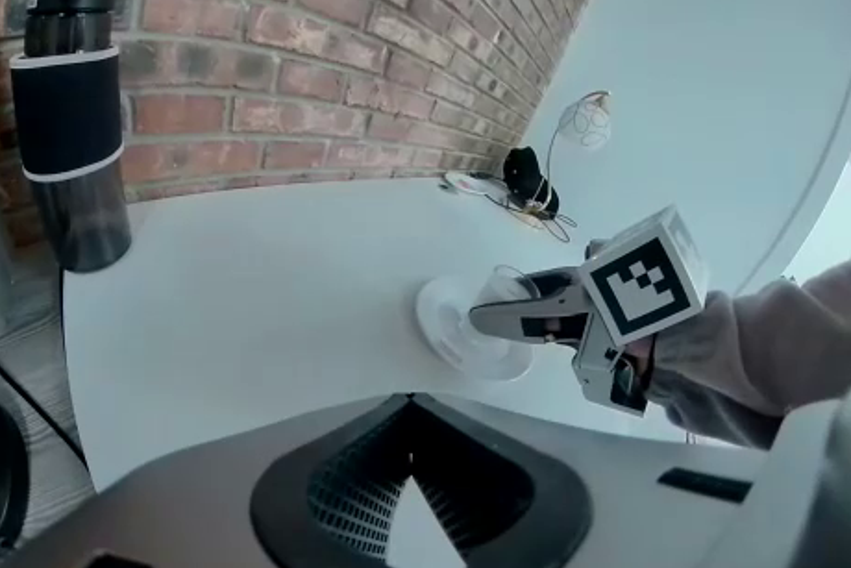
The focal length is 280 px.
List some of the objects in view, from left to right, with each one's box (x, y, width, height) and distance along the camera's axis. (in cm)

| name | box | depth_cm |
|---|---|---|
| white plate | [416, 276, 117, 105] | 32.6 |
| white plate | [442, 172, 67, 32] | 89.5 |
| white wire lamp | [557, 91, 53, 61] | 56.6 |

